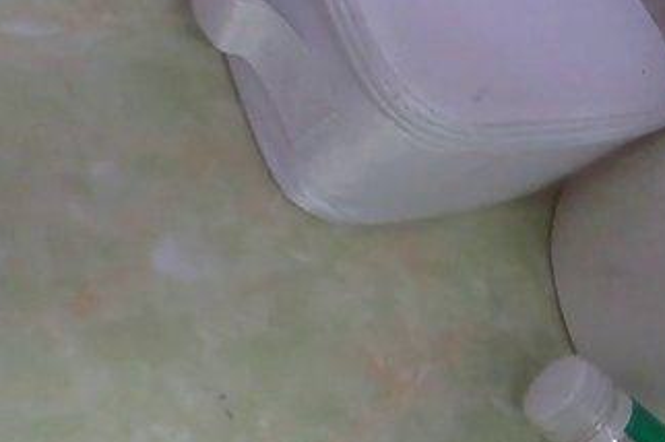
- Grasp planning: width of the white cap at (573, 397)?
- 4.0 cm
